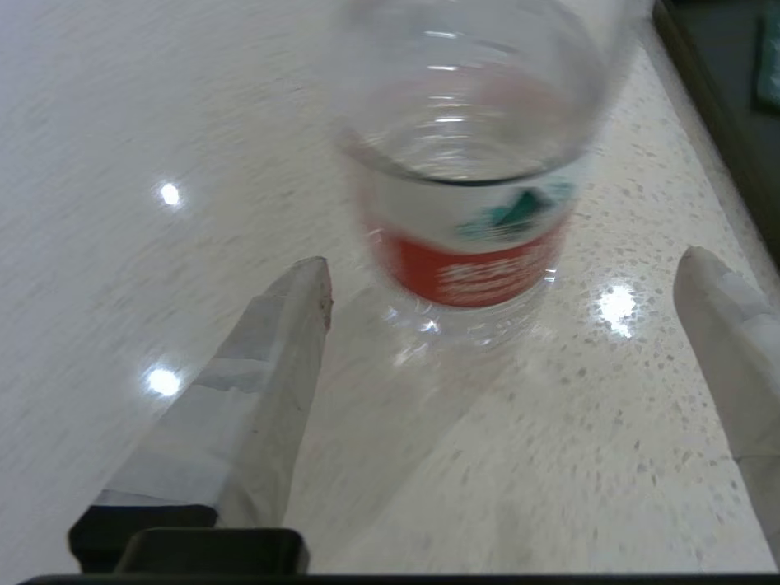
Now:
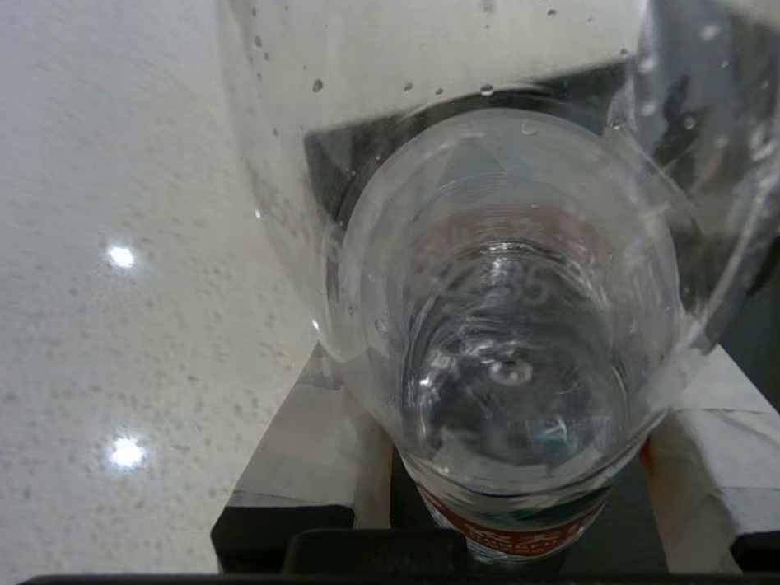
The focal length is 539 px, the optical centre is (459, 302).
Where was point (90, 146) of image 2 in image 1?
out of view
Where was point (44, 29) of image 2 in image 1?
out of view
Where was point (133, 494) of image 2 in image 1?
hidden
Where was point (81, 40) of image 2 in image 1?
out of view
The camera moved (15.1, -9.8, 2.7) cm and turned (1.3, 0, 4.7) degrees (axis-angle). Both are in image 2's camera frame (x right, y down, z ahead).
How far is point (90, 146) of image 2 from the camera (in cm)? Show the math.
Same point in image 1: out of view, so can't triangulate
Depth by eye ≈ 32.5 cm
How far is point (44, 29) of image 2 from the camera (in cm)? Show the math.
Same point in image 1: out of view, so can't triangulate
Depth by eye ≈ 38.3 cm
